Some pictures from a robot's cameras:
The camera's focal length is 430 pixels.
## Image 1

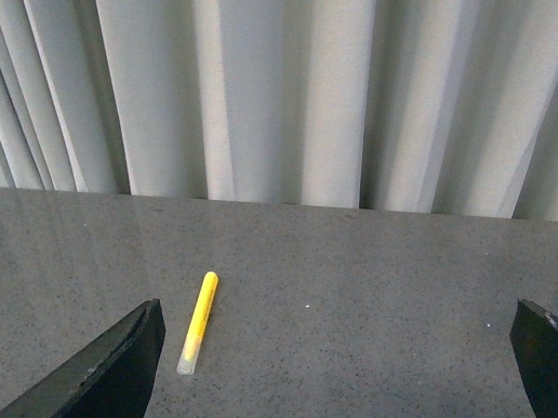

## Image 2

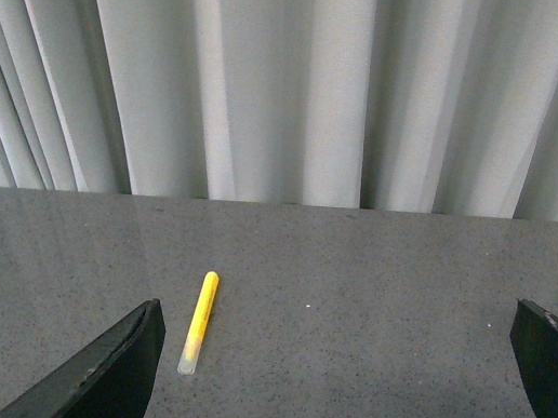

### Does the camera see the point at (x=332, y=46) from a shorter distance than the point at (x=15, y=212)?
Yes

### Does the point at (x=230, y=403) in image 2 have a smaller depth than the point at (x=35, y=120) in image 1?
Yes

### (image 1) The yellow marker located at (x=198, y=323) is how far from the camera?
43 centimeters

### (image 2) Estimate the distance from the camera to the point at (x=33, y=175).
71 centimeters

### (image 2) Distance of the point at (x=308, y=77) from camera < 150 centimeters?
Yes

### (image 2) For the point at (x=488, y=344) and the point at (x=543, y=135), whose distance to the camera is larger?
The point at (x=543, y=135)

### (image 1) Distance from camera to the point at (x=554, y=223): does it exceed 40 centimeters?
Yes

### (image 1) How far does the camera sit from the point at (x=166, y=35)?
59 centimeters

